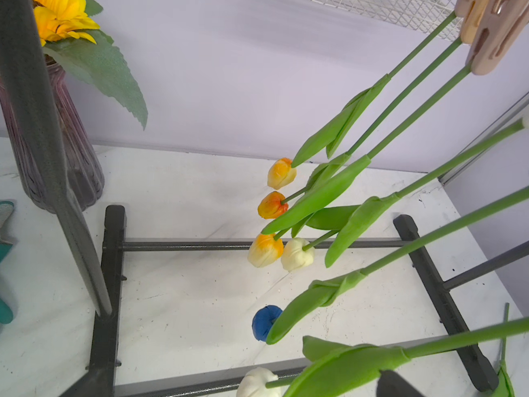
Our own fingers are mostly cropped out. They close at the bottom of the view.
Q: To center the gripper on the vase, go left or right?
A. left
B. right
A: A
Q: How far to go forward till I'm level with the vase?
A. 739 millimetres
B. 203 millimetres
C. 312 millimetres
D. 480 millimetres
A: C
